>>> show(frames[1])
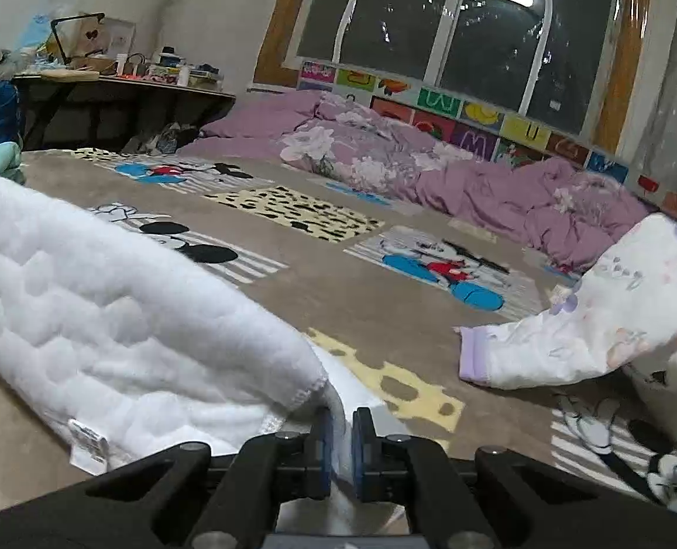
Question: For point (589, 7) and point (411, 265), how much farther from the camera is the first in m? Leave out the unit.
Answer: 0.63

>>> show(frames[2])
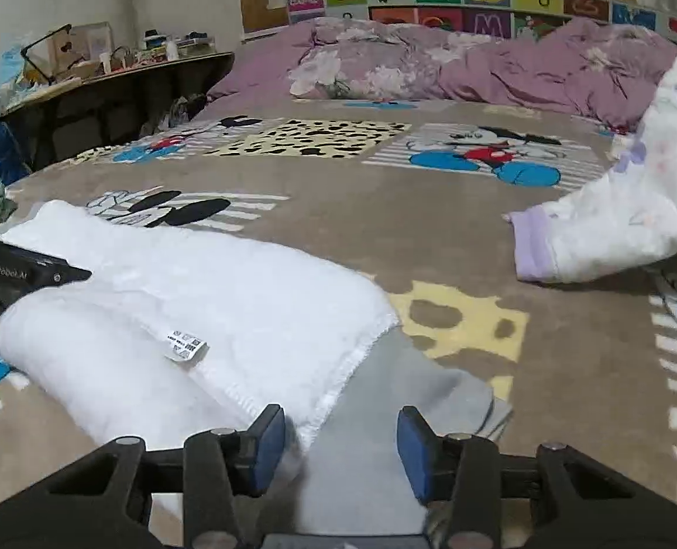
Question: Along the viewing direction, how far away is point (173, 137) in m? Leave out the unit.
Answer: 0.85

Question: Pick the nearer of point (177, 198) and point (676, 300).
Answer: point (676, 300)

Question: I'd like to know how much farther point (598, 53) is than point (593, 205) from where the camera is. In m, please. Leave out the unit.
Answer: 0.71

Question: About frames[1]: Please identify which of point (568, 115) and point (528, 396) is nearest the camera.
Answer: point (528, 396)

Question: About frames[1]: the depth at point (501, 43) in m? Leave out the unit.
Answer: 1.40

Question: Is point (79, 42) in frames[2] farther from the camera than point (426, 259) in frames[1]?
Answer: yes

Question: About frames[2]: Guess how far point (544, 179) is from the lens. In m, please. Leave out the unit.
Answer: 0.44

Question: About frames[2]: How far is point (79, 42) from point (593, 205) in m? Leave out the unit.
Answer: 2.08

